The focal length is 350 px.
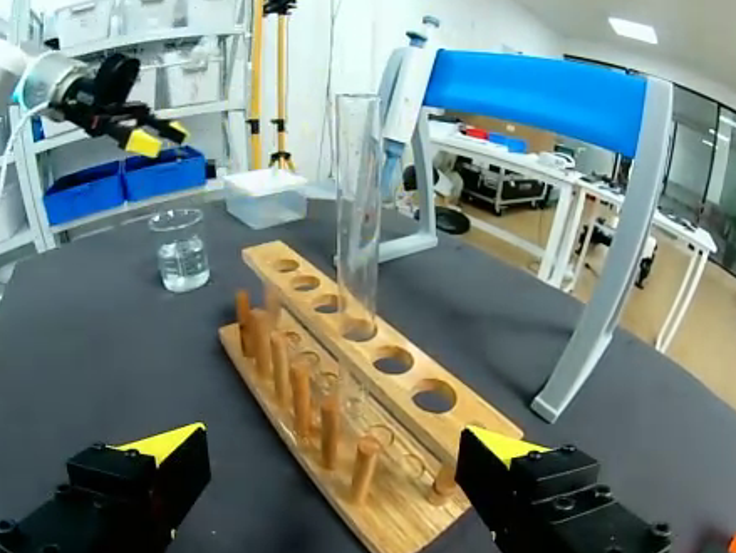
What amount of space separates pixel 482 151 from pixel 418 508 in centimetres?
192.4

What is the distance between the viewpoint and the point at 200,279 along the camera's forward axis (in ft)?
1.24

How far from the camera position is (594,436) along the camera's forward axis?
0.739 ft

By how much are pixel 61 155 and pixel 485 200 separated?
11.421 feet

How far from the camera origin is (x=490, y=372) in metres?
0.29

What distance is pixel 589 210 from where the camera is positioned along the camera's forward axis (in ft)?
7.27

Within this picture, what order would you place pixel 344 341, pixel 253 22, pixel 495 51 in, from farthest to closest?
1. pixel 495 51
2. pixel 253 22
3. pixel 344 341

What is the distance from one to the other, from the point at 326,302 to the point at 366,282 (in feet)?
0.18

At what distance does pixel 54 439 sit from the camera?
0.17 meters

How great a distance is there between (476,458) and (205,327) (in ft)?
0.96

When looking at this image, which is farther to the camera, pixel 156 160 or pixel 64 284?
pixel 156 160

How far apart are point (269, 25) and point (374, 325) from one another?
2468 mm

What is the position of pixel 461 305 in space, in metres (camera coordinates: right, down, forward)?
(0.104, 0.031, 0.382)

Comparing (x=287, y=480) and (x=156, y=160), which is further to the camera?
(x=156, y=160)

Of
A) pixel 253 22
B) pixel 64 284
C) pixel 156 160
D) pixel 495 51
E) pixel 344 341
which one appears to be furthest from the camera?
pixel 495 51

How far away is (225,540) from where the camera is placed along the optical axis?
14.8 centimetres

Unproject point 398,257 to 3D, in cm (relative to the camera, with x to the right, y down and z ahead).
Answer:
(4.1, -2.6, 47.6)

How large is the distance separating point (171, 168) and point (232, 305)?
1448 mm

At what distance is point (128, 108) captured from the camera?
363 millimetres

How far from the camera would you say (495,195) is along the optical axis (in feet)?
10.44

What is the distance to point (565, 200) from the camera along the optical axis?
61.33 inches

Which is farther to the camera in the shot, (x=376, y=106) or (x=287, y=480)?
(x=287, y=480)

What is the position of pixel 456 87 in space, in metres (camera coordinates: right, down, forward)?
(0.088, -0.182, 0.299)
